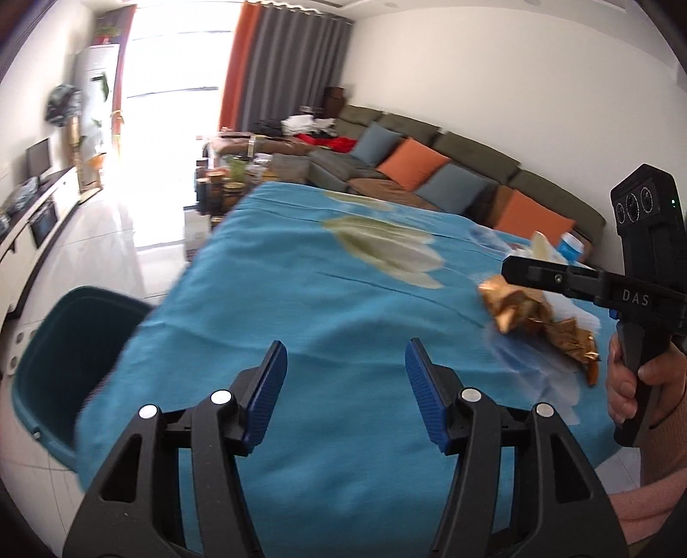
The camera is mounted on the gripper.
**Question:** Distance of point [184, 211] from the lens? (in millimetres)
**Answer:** 915

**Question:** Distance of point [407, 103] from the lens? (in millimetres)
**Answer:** 2166

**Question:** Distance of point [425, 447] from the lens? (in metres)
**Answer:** 0.125

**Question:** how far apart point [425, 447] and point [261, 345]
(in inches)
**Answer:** 4.7

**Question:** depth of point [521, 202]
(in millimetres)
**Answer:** 1222

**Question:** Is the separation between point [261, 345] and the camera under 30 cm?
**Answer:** Yes.

